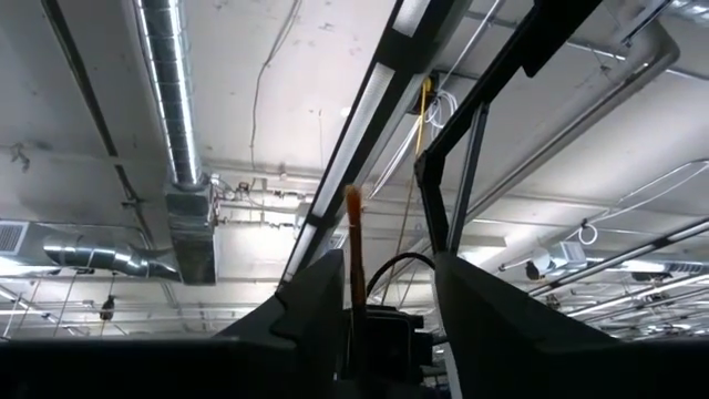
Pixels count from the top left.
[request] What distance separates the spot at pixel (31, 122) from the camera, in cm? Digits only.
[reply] 207.6
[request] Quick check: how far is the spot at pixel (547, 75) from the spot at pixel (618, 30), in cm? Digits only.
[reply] 37.4
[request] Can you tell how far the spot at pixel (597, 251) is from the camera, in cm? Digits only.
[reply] 411.9
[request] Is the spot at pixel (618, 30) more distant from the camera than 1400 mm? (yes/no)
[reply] yes
